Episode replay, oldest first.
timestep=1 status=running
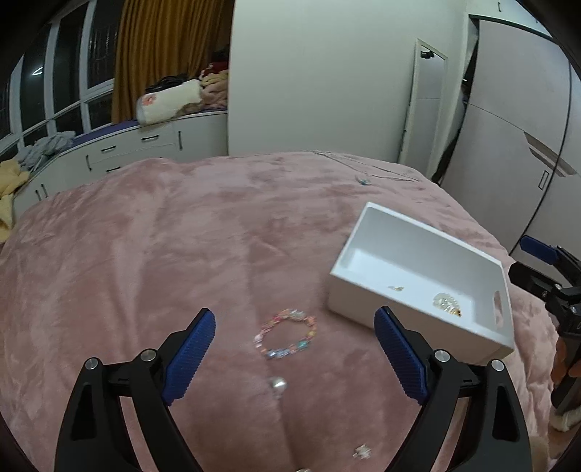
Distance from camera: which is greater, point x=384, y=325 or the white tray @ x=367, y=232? the white tray @ x=367, y=232
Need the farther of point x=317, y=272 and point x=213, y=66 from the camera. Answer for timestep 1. point x=213, y=66
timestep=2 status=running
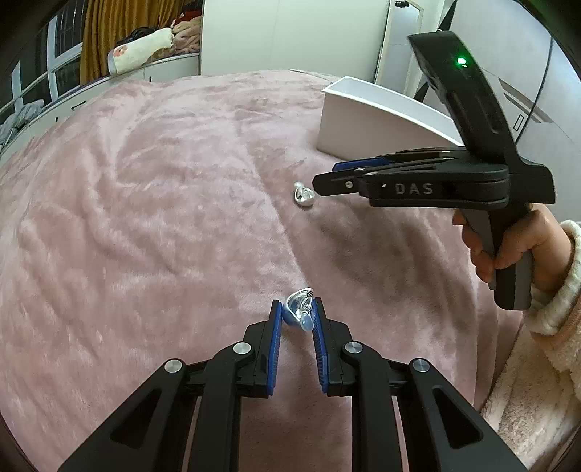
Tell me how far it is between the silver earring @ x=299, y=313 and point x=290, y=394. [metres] 0.051 m
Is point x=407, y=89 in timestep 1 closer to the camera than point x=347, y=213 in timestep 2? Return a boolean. false
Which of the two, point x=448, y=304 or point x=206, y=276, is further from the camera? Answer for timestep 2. point x=448, y=304
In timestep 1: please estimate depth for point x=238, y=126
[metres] 1.015 m
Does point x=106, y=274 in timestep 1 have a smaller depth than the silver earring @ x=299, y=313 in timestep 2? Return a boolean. false
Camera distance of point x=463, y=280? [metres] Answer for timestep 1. 0.325 m
